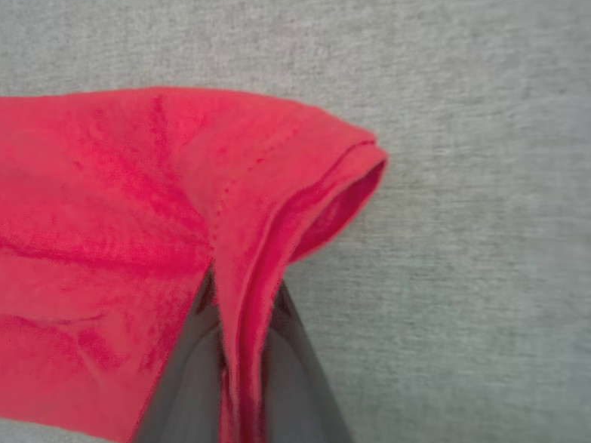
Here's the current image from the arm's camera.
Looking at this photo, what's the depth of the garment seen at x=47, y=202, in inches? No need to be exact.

5 inches

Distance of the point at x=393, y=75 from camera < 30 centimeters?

Yes

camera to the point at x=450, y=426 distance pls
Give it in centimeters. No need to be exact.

11 centimeters

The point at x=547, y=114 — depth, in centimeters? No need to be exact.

10 centimeters

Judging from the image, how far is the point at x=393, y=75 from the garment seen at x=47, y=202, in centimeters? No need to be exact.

12 centimeters

